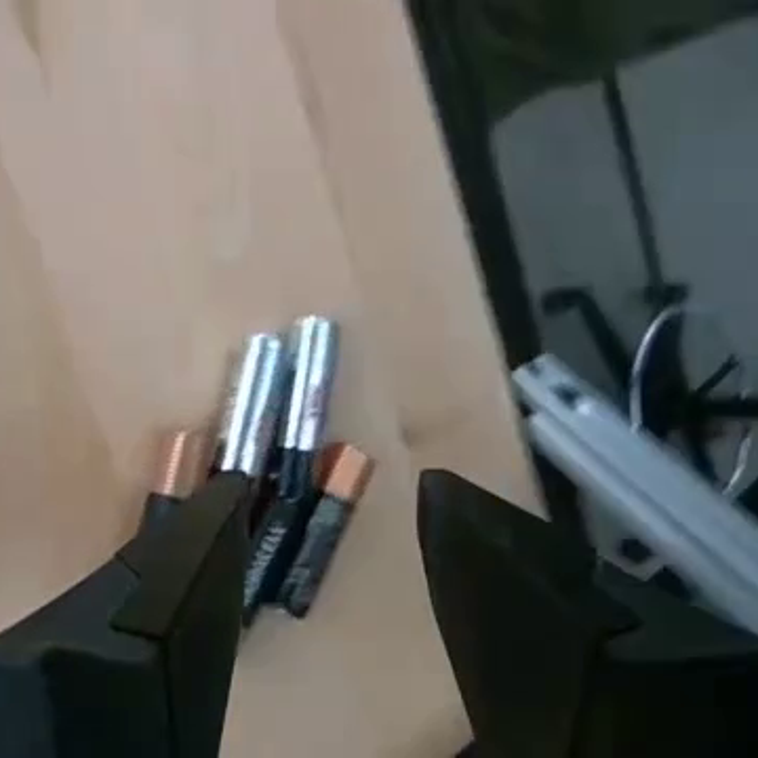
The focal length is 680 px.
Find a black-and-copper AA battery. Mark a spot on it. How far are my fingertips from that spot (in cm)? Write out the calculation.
Where the fingertips would meet: pixel (343, 504), depth ≈ 11.0 cm
Black-and-copper AA battery: pixel (348, 472), depth ≈ 18.7 cm
Ahead = object depth - fingertip depth = 18.7 - 11.0 = 7.7 cm
Right of the fingertips ≈ 0.9 cm
Down from the fingertips ≈ 0.5 cm
Straight-line distance = √(ahead² + right² + down²) = √(7.7² + 0.9² + 0.5²) = 7.8 cm
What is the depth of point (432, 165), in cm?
22.0
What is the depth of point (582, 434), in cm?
22.5
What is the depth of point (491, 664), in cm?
8.0
